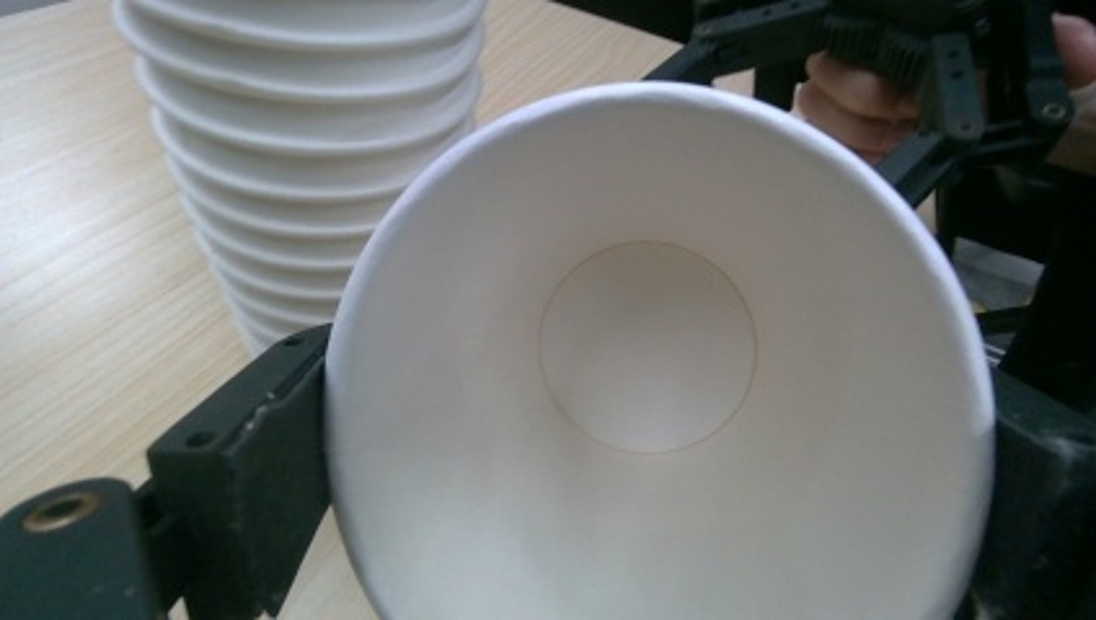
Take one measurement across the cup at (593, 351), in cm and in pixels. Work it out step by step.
Physical size ≈ 7.3 cm
Endpoints: (326, 351), (980, 351)
Size in pixels = 980 − 326 = 654 px
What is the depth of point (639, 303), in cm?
9.4
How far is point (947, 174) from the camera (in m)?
0.167
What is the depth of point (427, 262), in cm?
7.2
